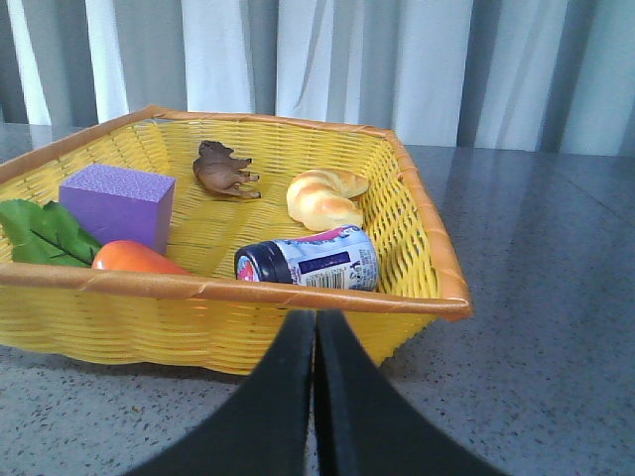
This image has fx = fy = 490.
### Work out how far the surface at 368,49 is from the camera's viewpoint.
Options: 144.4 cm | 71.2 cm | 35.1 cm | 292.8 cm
71.2 cm

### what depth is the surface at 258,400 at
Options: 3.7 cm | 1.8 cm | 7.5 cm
7.5 cm

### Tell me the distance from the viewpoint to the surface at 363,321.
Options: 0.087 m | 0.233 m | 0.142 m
0.233 m

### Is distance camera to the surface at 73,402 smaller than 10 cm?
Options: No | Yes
No

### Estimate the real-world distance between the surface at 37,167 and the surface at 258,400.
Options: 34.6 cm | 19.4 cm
34.6 cm

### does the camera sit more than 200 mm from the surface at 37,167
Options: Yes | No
Yes

